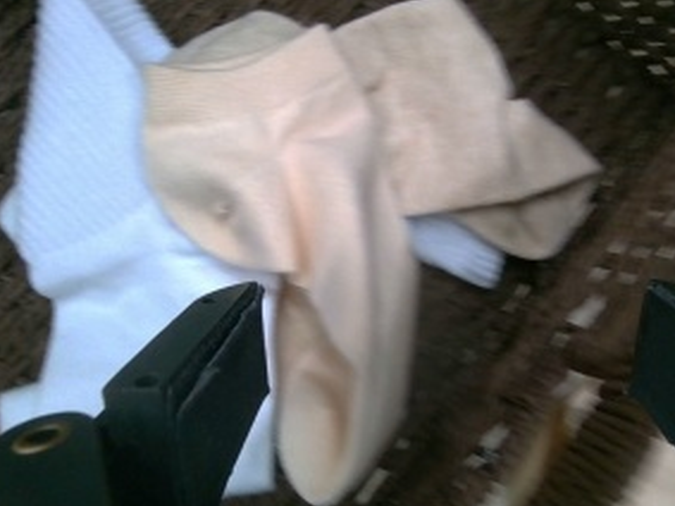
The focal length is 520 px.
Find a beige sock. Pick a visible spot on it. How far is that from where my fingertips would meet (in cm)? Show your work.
Where the fingertips would meet: at (445, 314), depth ≈ 11.4 cm
Beige sock: at (268, 182), depth ≈ 16.8 cm
Forward = object depth − fingertip depth = 16.8 − 11.4 = 5.4 cm
Right of the fingertips ≈ -5.3 cm
Down from the fingertips ≈ -3.9 cm
Straight-line distance = √(forward² + right² + down²) = √(5.4² + (-5.3)² + (-3.9)²) = 8.5 cm
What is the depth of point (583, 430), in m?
0.133
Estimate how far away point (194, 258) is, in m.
0.184
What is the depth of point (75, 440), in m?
0.062
